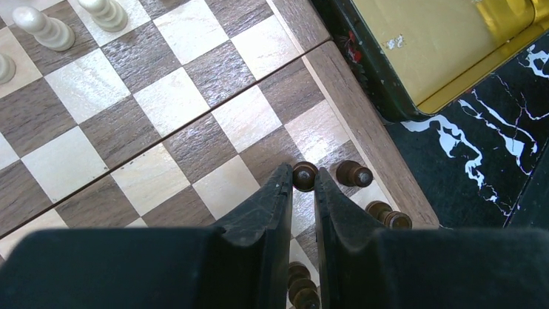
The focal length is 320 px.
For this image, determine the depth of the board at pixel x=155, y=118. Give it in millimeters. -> It's roughly 173 millimeters from the lens.
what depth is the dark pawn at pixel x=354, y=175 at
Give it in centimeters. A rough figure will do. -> I'd say 17 centimeters.
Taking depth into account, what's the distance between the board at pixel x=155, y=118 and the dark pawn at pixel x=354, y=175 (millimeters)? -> Close to 112 millimeters.
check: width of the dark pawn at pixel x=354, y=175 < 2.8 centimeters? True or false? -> true
